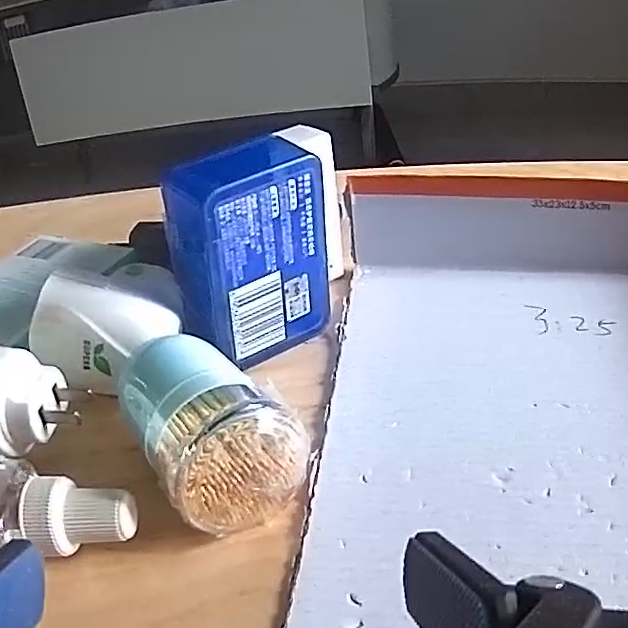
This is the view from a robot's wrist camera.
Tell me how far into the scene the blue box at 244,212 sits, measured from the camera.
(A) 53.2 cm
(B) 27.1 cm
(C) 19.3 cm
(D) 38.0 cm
B
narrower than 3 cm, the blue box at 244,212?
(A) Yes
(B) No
B
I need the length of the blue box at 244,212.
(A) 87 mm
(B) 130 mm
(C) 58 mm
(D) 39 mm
A
